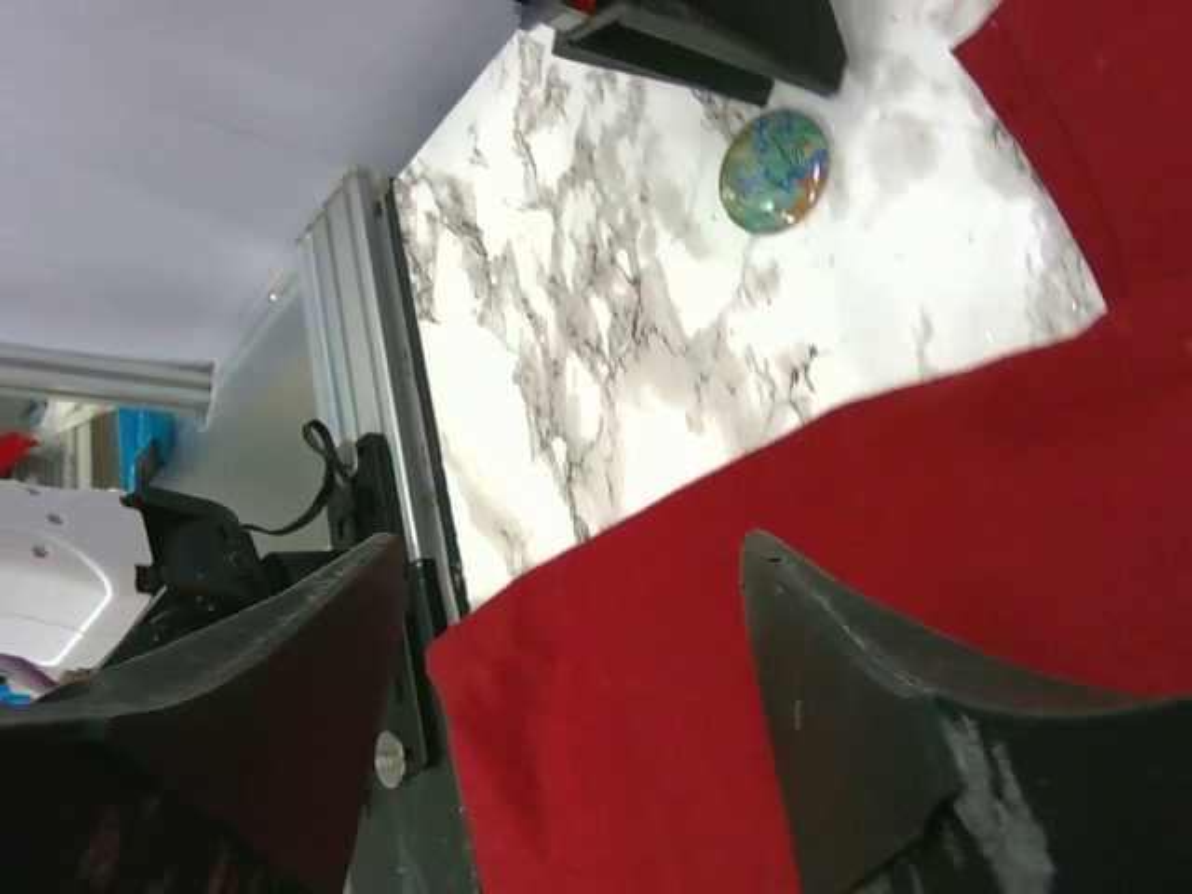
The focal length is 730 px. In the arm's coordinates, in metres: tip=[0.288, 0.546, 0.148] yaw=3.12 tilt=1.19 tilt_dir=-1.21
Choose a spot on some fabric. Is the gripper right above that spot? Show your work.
Fabric: at (1002, 501)
Spot straight below the gripper: (840, 553)
Gap right in the picture ≈ 0.051 m
Gap up in the picture ≈ 0.013 m
Picture right, in the arm's axes = (cos(yaw), sin(yaw)) = (cos(3.12), sin(3.12)) = (-1.000, 0.022)
Picture up, in the arm's axes = (-sin(yaw), cos(yaw)) = (-0.022, -1.000)
Move = gap right · picture right + gap up · picture up = 0.051 · (-1.000, 0.022) + 0.013 · (-0.022, -1.000) = (-0.051, -0.012) m
Goal = tip + move = (0.288, 0.546) + (-0.051, -0.012) = (0.237, 0.534) m
Length of the move = √((-0.051)² + (-0.012)²) = 0.052 m
Lined up (within 0.02 m)? 0.052 ≥ 0.02, so no
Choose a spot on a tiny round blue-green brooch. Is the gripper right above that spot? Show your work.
Tiny round blue-green brooch: at (775, 162)
Spot straight below the gripper: (840, 553)
Gap right in the picture ≈ -0.010 m
Gap up in the picture ≈ 0.141 m
Picture right, in the arm's axes = (cos(yaw), sin(yaw)) = (cos(3.12), sin(3.12)) = (-1.000, 0.022)
Picture up, in the arm's axes = (-sin(yaw), cos(yaw)) = (-0.022, -1.000)
Move = gap right · picture right + gap up · picture up = -0.010 · (-1.000, 0.022) + 0.141 · (-0.022, -1.000) = (0.007, -0.141) m
Goal = tip + move = (0.288, 0.546) + (0.007, -0.141) = (0.295, 0.405) m
Length of the move = √(0.007² + (-0.141)²) = 0.141 m
Lined up (within 0.02 m)? 0.141 ≥ 0.02, so no
